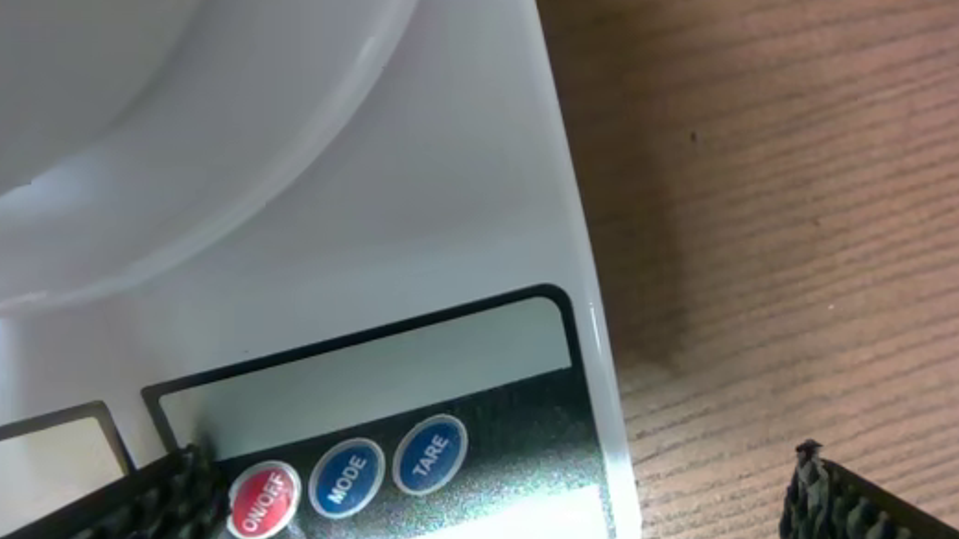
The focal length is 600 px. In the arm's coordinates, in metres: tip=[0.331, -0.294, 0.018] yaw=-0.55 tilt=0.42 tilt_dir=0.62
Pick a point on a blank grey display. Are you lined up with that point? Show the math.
Blank grey display: pixel (375, 366)
Spot straight below the gripper: (494, 474)
Offset right in the image ≈ -0.020 m
Offset up in the image ≈ 0.021 m
Image right, in the arm's axes = (cos(yaw), sin(yaw)) = (cos(-0.55), sin(-0.55)) = (0.853, -0.523)
Image up, in the arm's axes = (-sin(yaw), cos(yaw)) = (0.523, 0.853)
Move = offset right × image right + offset up × image up = -0.020 × (0.853, -0.523) + 0.021 × (0.523, 0.853) = (-0.006, 0.028) m
Goal = tip + move = (0.331, -0.294) + (-0.006, 0.028) = (0.325, -0.266) m
Length of the move = √((-0.006)² + 0.028²) = 0.029 m
Lined up (within 0.02 m)? 0.029 ≥ 0.02, so no
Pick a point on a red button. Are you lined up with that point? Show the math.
Red button: pixel (266, 497)
Spot straight below the gripper: (494, 474)
Offset right in the image ≈ -0.038 m
Offset up in the image ≈ -0.002 m
Image right, in the arm's axes = (cos(yaw), sin(yaw)) = (cos(-0.55), sin(-0.55)) = (0.853, -0.523)
Image up, in the arm's axes = (-sin(yaw), cos(yaw)) = (0.523, 0.853)
Move = offset right × image right + offset up × image up = -0.038 × (0.853, -0.523) + (-0.002) × (0.523, 0.853) = (-0.033, 0.018) m
Goal = tip + move = (0.331, -0.294) + (-0.033, 0.018) = (0.298, -0.276) m
Length of the move = √((-0.033)² + 0.018²) = 0.038 m
Lined up (within 0.02 m)? 0.038 ≥ 0.02, so no
